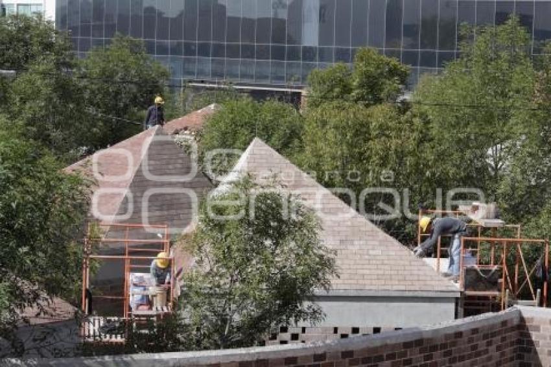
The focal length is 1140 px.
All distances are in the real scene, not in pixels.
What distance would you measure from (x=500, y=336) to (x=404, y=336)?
1.75m

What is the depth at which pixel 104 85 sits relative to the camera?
52.2m

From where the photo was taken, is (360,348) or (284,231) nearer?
(360,348)

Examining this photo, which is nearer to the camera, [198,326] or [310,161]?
[198,326]

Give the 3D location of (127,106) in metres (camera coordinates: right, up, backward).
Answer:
(-6.92, 3.59, -53.38)

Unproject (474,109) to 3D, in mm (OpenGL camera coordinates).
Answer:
(5681, 2122, -32656)

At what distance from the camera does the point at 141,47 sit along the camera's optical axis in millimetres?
60469

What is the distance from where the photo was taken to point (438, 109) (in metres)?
34.0

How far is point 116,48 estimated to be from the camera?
5719cm

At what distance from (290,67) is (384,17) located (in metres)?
6.59

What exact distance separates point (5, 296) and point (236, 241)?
3535 mm

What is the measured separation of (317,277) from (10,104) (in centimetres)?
2132

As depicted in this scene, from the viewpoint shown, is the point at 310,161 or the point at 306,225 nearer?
the point at 306,225

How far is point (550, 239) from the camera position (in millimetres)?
26297

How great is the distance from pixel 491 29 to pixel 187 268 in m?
24.7

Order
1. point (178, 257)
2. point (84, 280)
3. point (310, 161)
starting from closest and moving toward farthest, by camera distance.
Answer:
1. point (84, 280)
2. point (178, 257)
3. point (310, 161)

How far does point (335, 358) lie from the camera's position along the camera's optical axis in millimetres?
10133

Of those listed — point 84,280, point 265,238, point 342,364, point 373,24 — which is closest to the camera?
point 342,364

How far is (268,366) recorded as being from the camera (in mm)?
9617

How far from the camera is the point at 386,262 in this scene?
18719 millimetres

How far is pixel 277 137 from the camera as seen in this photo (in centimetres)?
3547

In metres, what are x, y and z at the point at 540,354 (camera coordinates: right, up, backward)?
(2.84, -1.83, -12.23)

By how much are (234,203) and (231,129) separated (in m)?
22.4
